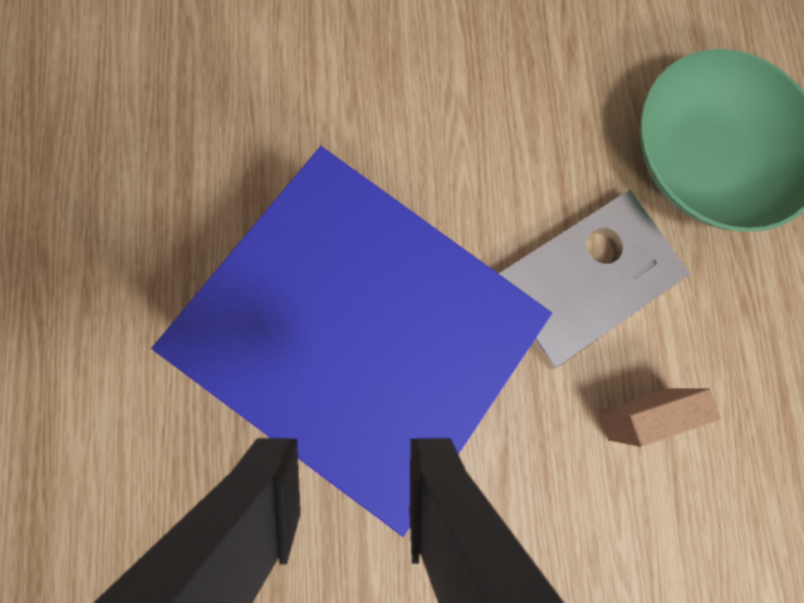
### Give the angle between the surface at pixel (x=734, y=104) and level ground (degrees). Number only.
32

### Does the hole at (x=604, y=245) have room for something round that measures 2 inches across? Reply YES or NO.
NO

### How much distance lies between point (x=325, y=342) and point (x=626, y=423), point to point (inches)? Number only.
8

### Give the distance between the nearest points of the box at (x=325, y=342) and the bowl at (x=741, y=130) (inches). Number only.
6

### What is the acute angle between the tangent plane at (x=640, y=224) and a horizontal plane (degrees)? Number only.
0

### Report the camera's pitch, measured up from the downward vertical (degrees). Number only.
11

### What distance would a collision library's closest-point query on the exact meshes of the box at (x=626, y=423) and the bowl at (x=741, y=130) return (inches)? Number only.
5

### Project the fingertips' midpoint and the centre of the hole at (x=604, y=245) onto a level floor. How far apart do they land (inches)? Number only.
9

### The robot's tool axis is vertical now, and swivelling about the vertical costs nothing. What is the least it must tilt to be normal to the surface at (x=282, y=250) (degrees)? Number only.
0

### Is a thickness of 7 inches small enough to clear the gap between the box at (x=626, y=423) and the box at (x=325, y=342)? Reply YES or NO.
NO

